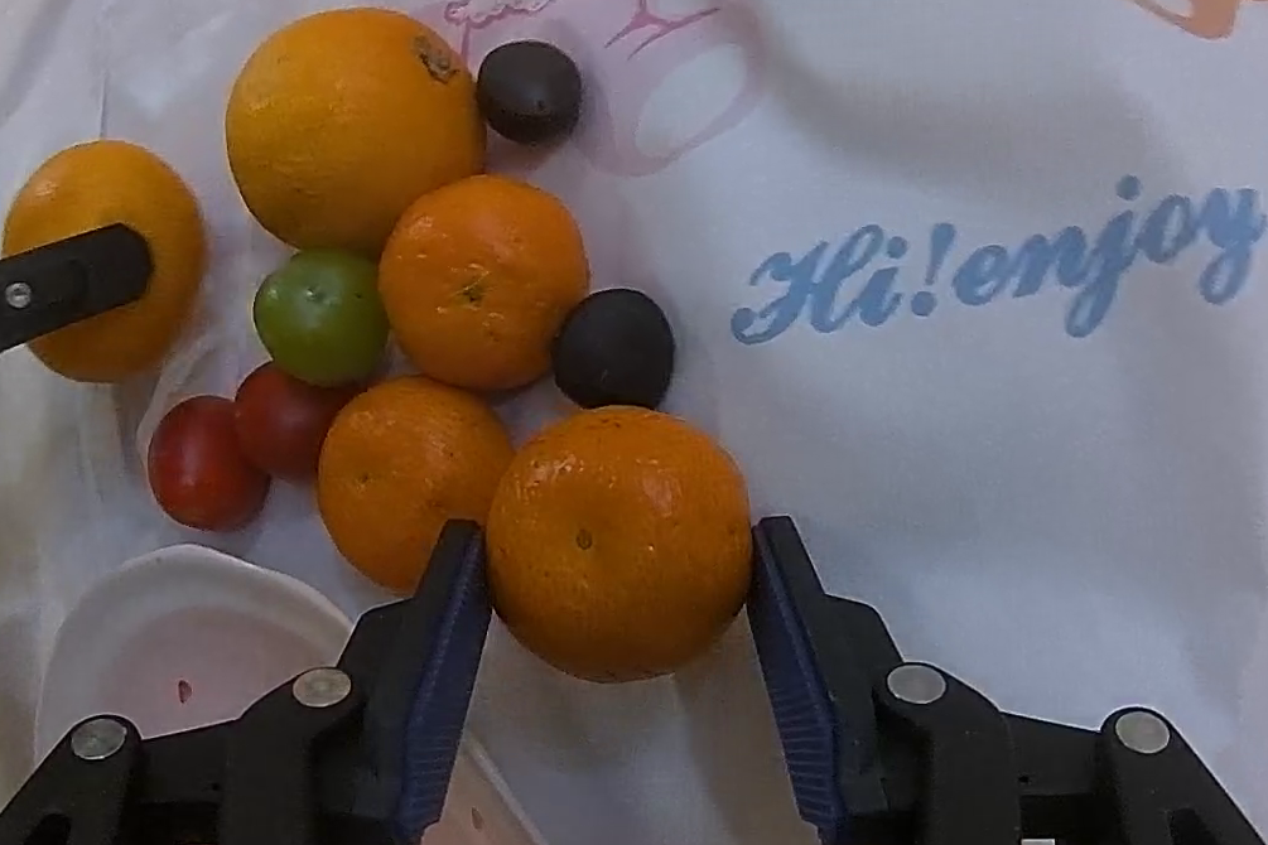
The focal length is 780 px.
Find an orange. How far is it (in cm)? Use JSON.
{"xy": [618, 520], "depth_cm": 10.5}
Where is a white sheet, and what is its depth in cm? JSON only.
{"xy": [1206, 542], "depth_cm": 9.3}
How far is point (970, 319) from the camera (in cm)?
12.2
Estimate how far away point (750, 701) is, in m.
0.125
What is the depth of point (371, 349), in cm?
15.8
